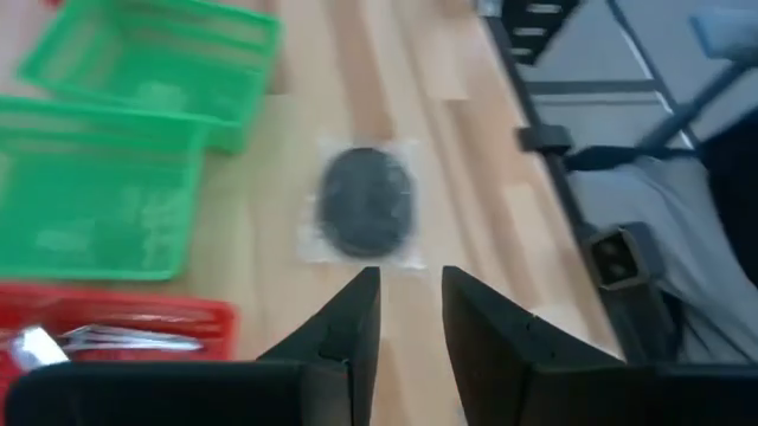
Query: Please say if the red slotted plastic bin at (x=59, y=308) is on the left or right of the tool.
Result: Left.
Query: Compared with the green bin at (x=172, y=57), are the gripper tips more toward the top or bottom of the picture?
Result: Bottom.
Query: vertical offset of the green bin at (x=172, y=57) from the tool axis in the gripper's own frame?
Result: Up 2.9 in.
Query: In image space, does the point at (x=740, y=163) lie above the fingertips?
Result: Yep.
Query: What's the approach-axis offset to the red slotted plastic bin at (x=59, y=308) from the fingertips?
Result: Approximately 3.4 in.
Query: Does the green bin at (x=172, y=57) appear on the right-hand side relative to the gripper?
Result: Nope.
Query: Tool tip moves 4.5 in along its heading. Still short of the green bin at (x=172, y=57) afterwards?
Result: Yep.
